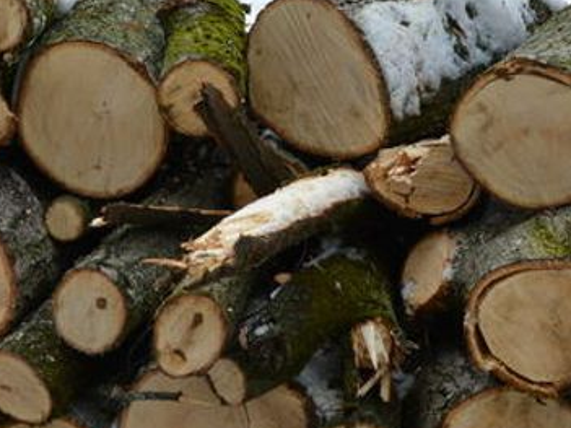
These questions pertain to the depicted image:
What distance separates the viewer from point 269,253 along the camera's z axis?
284cm

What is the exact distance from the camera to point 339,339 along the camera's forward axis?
10.2 ft

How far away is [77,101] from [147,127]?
0.20 meters

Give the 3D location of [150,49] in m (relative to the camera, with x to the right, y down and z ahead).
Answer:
(-0.37, -0.46, 3.44)

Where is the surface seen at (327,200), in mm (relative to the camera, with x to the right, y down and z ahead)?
(108, -33, 3072)

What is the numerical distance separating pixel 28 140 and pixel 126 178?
0.89 ft

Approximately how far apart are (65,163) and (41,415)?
669 millimetres

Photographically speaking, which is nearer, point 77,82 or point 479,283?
point 479,283

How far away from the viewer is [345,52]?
330 cm

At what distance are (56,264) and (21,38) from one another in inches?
23.2

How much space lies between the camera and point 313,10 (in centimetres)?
334

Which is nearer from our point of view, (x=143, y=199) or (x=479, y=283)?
(x=479, y=283)

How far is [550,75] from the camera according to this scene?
2.87 metres

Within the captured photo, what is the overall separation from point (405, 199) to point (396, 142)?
0.32 m

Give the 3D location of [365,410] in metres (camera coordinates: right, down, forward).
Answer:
(0.19, 0.47, 2.96)

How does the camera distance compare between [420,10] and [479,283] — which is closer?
[479,283]

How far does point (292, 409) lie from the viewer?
10.1ft

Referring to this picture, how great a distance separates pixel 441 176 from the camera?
10.1ft

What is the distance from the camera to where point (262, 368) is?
2841 mm

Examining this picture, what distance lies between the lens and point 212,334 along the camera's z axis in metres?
2.72

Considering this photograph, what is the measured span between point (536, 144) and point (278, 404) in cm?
90
